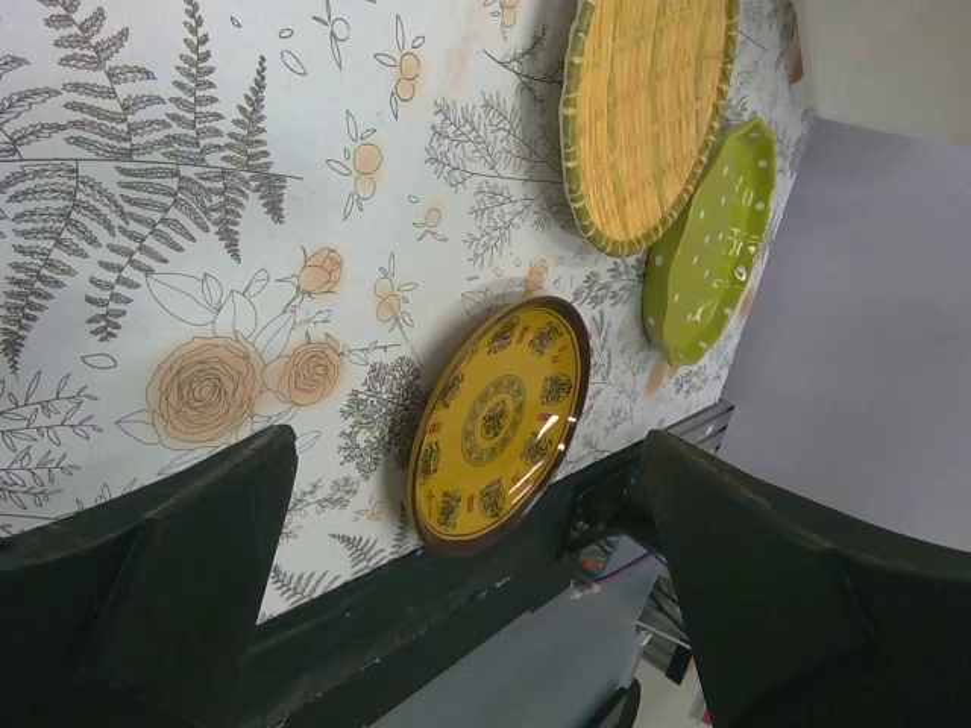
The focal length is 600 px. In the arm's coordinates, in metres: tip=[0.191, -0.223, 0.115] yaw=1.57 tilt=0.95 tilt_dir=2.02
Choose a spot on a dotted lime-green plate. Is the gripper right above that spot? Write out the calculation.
Dotted lime-green plate: pixel (700, 264)
Spot straight below the gripper: (249, 334)
Offset right in the picture ≈ 0.380 m
Offset up in the picture ≈ -0.073 m (measured in the arm's xy plane; from this camera angle, the point appears above the landing spot)
Picture right, in the arm's axes = (cos(yaw), sin(yaw)) = (cos(1.57), sin(1.57)) = (0.001, 1.000)
Picture up, in the arm's axes = (-sin(yaw), cos(yaw)) = (-1.000, 0.001)
Move = offset right × picture right + offset up × picture up = 0.380 × (0.001, 1.000) + (-0.073) × (-1.000, 0.001) = (0.073, 0.380) m
Goal = tip + move = (0.191, -0.223) + (0.073, 0.380) = (0.264, 0.157) m
Length of the move = √(0.073² + 0.380²) = 0.387 m
Lined up (within 0.02 m)? 0.387 ≥ 0.02, so no
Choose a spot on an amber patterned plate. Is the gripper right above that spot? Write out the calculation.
Amber patterned plate: pixel (504, 408)
Spot straight below the gripper: (249, 334)
Offset right in the picture ≈ 0.138 m
Offset up in the picture ≈ -0.096 m
Picture right, in the arm's axes = (cos(yaw), sin(yaw)) = (cos(1.57), sin(1.57)) = (0.001, 1.000)
Picture up, in the arm's axes = (-sin(yaw), cos(yaw)) = (-1.000, 0.001)
Move = offset right × picture right + offset up × picture up = 0.138 × (0.001, 1.000) + (-0.096) × (-1.000, 0.001) = (0.096, 0.138) m
Goal = tip + move = (0.191, -0.223) + (0.096, 0.138) = (0.287, -0.085) m
Length of the move = √(0.096² + 0.138²) = 0.168 m
Lined up (within 0.02 m)? 0.168 ≥ 0.02, so no
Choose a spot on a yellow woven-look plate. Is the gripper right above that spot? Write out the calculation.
Yellow woven-look plate: pixel (648, 61)
Spot straight below the gripper: (249, 334)
Offset right in the picture ≈ 0.243 m
Offset up in the picture ≈ 0.077 m
Picture right, in the arm's axes = (cos(yaw), sin(yaw)) = (cos(1.57), sin(1.57)) = (0.001, 1.000)
Picture up, in the arm's axes = (-sin(yaw), cos(yaw)) = (-1.000, 0.001)
Move = offset right × picture right + offset up × picture up = 0.243 × (0.001, 1.000) + 0.077 × (-1.000, 0.001) = (-0.077, 0.243) m
Goal = tip + move = (0.191, -0.223) + (-0.077, 0.243) = (0.114, 0.020) m
Length of the move = √((-0.077)² + 0.243²) = 0.255 m
Lined up (within 0.02 m)? 0.255 ≥ 0.02, so no
